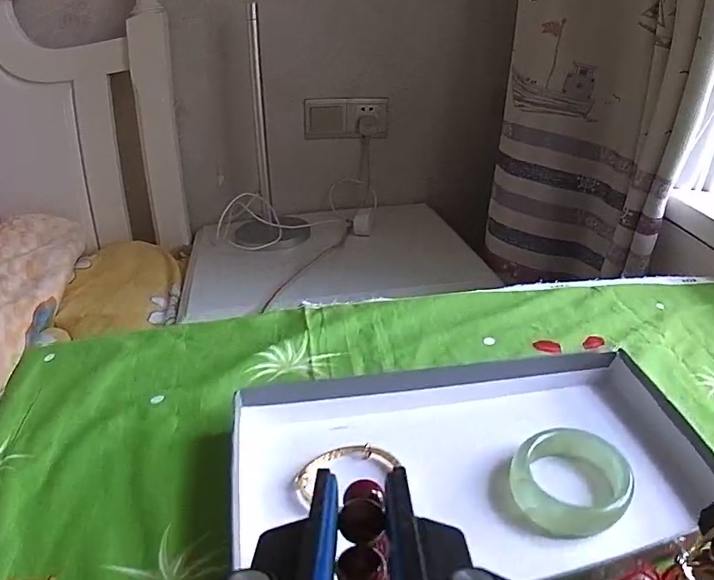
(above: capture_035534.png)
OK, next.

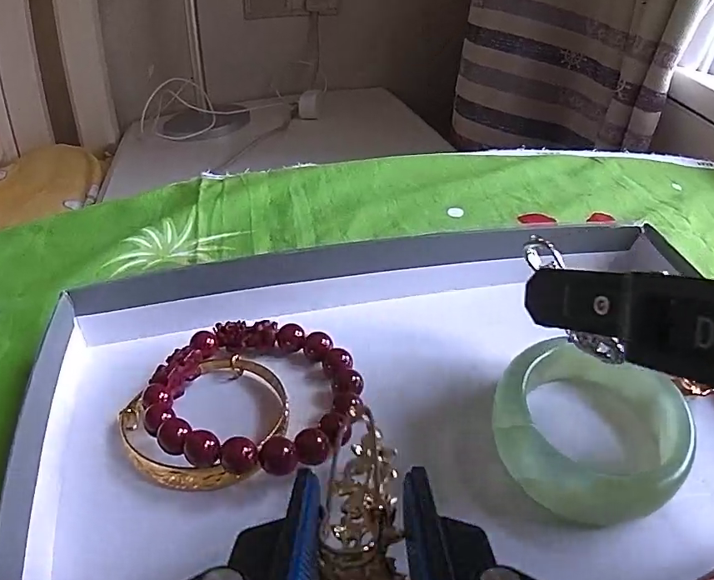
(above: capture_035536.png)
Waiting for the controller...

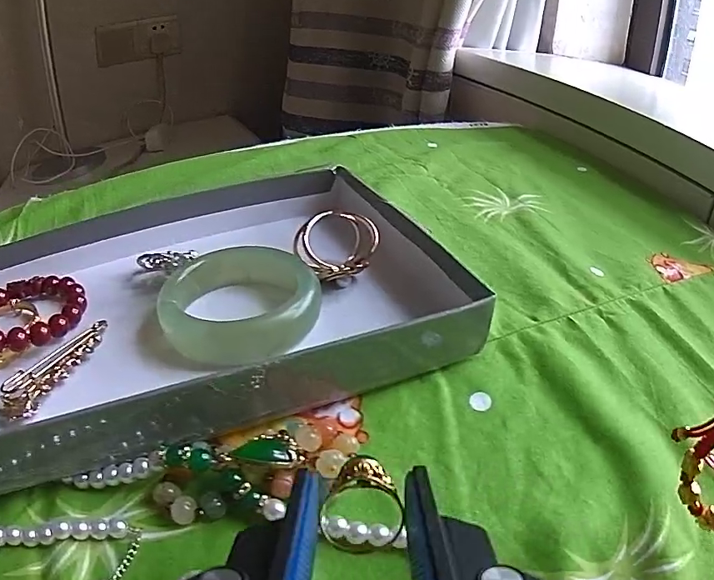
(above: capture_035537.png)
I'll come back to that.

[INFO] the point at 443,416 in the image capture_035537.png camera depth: 21 centimetres
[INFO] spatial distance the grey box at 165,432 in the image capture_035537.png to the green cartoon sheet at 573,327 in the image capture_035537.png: 20 centimetres
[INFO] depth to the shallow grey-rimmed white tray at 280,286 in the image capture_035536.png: 22 centimetres
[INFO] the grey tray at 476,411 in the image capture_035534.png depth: 34 centimetres
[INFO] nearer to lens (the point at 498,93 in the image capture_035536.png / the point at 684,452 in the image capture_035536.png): the point at 684,452 in the image capture_035536.png
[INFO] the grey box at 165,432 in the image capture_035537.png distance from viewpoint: 17 centimetres
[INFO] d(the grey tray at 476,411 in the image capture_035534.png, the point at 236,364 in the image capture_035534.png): 19 centimetres
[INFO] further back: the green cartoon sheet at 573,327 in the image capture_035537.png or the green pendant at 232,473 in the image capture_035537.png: the green cartoon sheet
